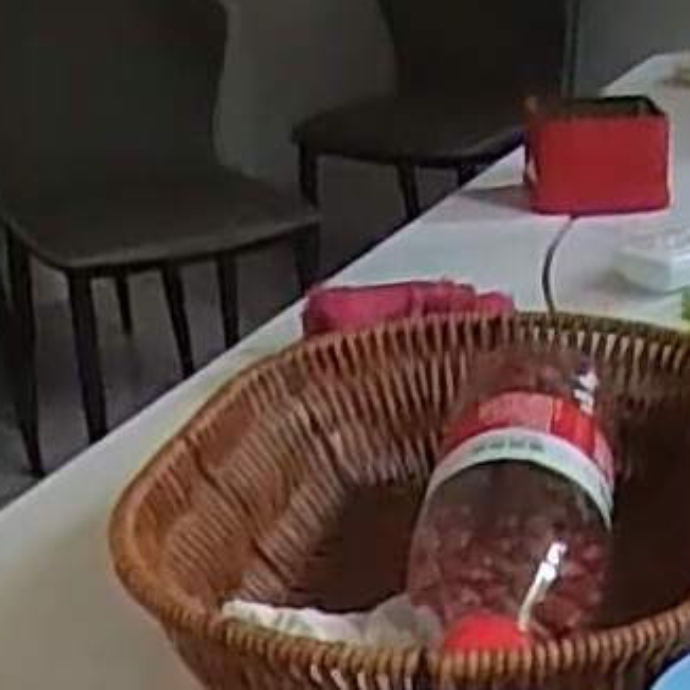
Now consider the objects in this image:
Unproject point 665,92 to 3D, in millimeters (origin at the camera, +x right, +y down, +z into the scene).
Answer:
(338, -265, 1539)

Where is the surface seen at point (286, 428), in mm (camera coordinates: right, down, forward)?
(-21, 31, 536)

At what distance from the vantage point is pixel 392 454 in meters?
0.530

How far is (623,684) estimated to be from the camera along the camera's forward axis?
14.05 inches

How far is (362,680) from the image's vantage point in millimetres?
354

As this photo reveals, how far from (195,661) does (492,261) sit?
0.628 meters

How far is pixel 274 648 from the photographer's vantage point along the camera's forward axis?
360 mm

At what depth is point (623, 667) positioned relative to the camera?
13.93 inches

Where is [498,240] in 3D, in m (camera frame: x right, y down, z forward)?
(0.106, -0.071, 1.003)

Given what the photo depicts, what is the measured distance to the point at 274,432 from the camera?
53.4cm

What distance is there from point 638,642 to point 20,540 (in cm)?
31.3

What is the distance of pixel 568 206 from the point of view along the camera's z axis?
103.4 centimetres

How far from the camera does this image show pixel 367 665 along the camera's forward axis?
35.1 centimetres

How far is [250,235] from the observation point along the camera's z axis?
2.691 metres
